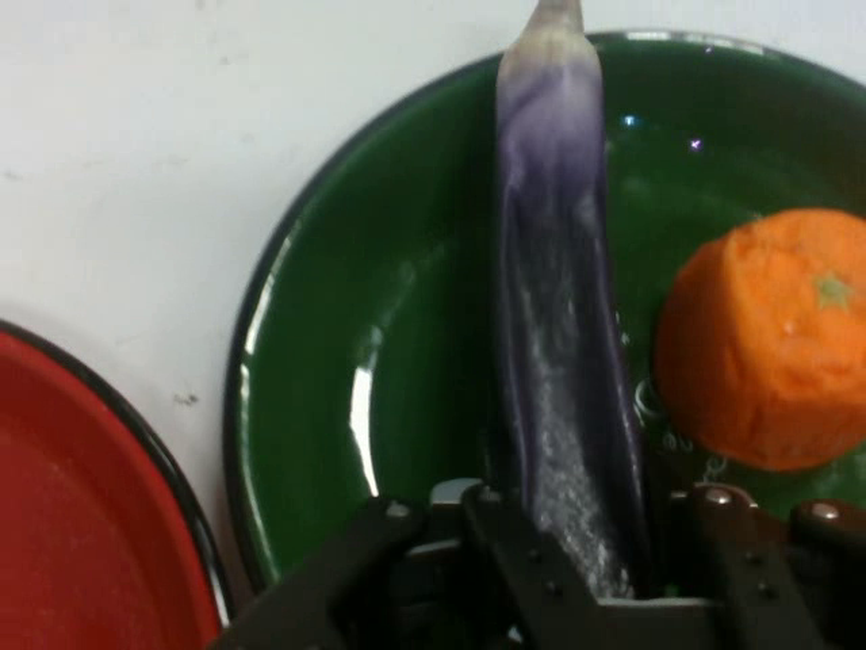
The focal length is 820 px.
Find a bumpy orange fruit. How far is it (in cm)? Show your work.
Pixel: (765, 352)
Edges: (759, 220), (759, 467)
Size in pixels = 467 - 220 = 247 px
Actual size ≈ 6.1 cm
Depth = focal length × actual size / size in pixels = 820 × 6.1 / 247 = 20.3 cm
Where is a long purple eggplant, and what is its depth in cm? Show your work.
Pixel: (562, 312)
Edges: (497, 307), (610, 295)
Size in pixels = √((610 - 497)² + (307 - 295)²) = 114 px
Actual size ≈ 2.4 cm
Depth = focal length × actual size / size in pixels = 820 × 2.4 / 114 = 17.3 cm
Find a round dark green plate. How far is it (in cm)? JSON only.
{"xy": [340, 408], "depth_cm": 23.3}
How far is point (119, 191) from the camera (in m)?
0.273
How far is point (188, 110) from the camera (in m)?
0.283
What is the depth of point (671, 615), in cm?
10.8
